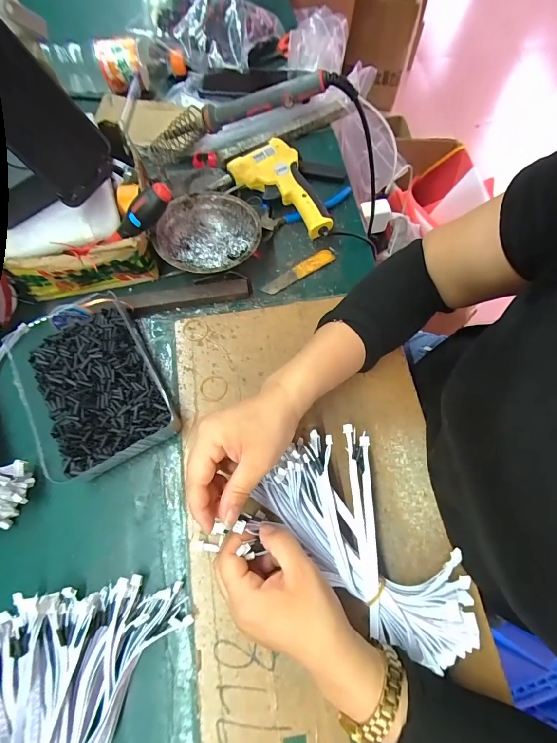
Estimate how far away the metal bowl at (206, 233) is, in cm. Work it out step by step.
Edge pixels: (150, 233), (262, 233)
Real span across the view ≈ 13.7 cm
Span in pixels = 262 - 150 = 112 px
Focal length ≈ 350 px
Depth = focal length · real span / span in pixels = 350 · 13.7 / 112 = 42.8 cm
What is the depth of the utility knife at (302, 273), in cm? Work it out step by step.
Edge pixels: (264, 293), (334, 252)
Real span across the view ≈ 10.1 cm
Span in pixels = √((334 - 264)² + (293 - 252)²) = 81 px
Depth = focal length · real span / span in pixels = 350 · 10.1 / 81 = 43.6 cm
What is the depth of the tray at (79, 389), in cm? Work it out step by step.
Edge pixels: (50, 313), (120, 466)
Real span across the view ≈ 18.1 cm
Span in pixels = √((120 - 50)² + (466 - 313)²) = 168 px
Depth = focal length · real span / span in pixels = 350 · 18.1 / 168 = 37.7 cm
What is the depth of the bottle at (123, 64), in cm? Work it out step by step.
Edge pixels: (52, 70), (186, 61)
Real span across the view ≈ 20.8 cm
Span in pixels = √((186 - 52)² + (70 - 61)²) = 134 px
Depth = focal length · real span / span in pixels = 350 · 20.8 / 134 = 54.3 cm
